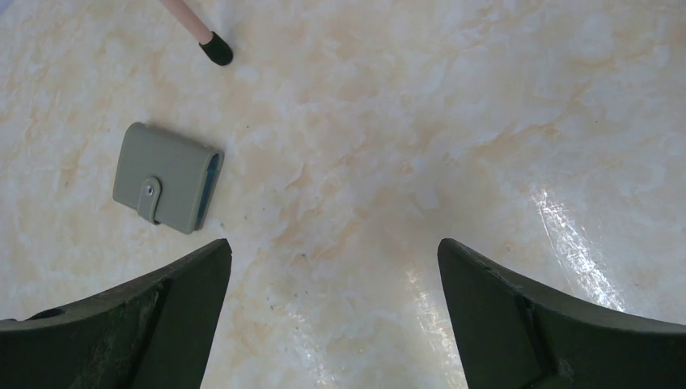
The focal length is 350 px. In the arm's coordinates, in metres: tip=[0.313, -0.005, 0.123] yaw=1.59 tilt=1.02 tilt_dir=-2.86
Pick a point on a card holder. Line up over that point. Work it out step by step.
Card holder: pixel (167, 166)
Spot straight below the gripper: (396, 240)
Offset right in the image: about -0.199 m
Offset up in the image: about 0.062 m
Image right, in the arm's axes = (cos(yaw), sin(yaw)) = (cos(1.59), sin(1.59)) = (-0.019, 1.000)
Image up, in the arm's axes = (-sin(yaw), cos(yaw)) = (-1.000, -0.019)
Move = offset right * image right + offset up * image up = -0.199 * (-0.019, 1.000) + 0.062 * (-1.000, -0.019) = (-0.058, -0.200) m
Goal = tip + move = (0.313, -0.005) + (-0.058, -0.200) = (0.255, -0.205) m
Distance to move = sqrt((-0.058)^2 + (-0.200)^2) = 0.208 m
Lined up already (within 0.02 m)? 0.208 >= 0.02, so no
